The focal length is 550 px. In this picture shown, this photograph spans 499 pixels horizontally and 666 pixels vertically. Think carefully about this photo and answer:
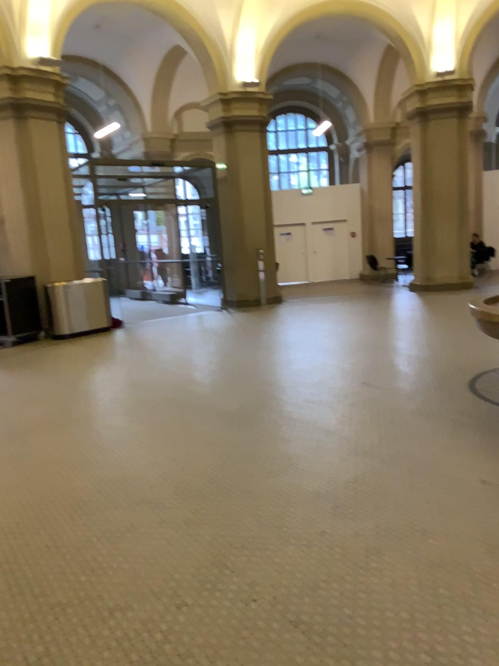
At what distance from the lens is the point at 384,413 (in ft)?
14.9

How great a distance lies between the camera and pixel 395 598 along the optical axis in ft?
7.50

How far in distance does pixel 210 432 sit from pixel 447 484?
191 centimetres

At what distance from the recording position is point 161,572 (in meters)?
2.57

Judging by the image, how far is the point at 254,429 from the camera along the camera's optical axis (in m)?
4.45

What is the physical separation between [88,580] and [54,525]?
2.06 ft

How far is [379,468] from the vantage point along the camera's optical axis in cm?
353

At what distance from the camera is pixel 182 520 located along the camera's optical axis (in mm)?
3039

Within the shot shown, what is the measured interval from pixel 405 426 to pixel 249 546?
6.34 ft

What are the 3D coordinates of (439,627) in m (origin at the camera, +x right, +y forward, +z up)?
(0.72, 2.10, -1.13)

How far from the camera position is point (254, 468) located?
145 inches

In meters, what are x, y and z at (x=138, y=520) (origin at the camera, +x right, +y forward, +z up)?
(-0.63, 3.07, -1.06)

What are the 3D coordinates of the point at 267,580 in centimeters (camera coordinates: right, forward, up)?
(8, 246, -111)

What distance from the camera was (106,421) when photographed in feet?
15.9

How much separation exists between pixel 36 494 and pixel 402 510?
224 cm

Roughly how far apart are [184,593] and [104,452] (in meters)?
1.92

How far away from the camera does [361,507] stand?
3.05 meters
